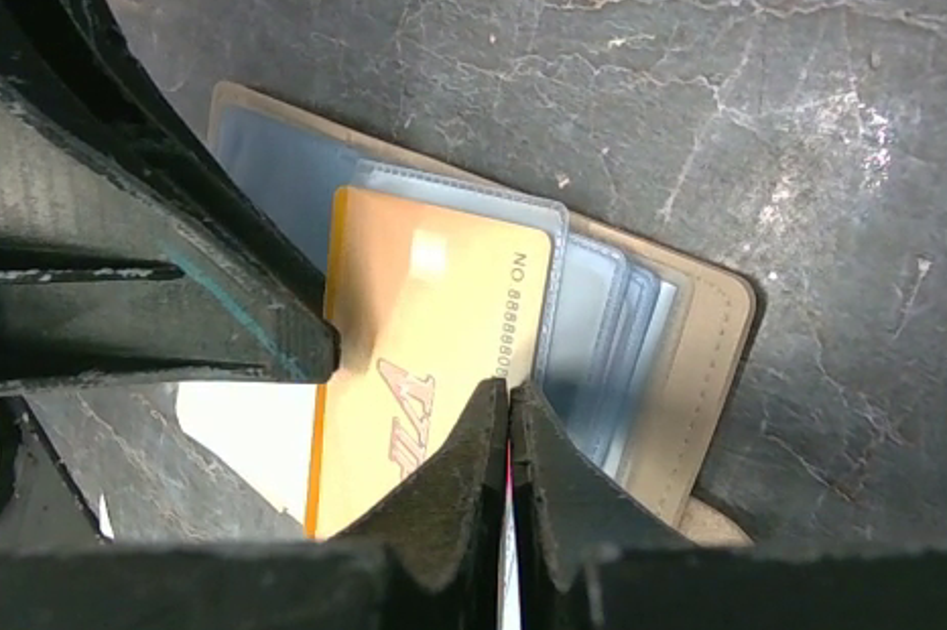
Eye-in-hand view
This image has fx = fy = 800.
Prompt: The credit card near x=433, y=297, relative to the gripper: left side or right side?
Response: Left for the credit card near x=433, y=297.

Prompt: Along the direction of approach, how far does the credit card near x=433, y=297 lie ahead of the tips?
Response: 23 millimetres ahead.

